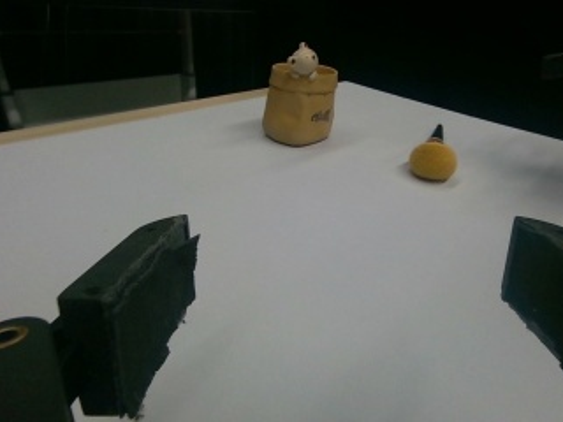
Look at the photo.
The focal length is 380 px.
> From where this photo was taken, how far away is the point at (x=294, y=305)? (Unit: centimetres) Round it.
approx. 23 cm
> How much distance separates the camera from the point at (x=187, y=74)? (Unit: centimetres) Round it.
approx. 166 cm
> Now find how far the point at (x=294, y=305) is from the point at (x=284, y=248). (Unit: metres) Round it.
approx. 0.06 m
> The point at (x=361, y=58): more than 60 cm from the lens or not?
yes
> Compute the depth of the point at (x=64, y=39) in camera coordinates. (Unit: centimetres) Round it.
approx. 154 cm
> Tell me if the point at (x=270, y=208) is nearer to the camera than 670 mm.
yes
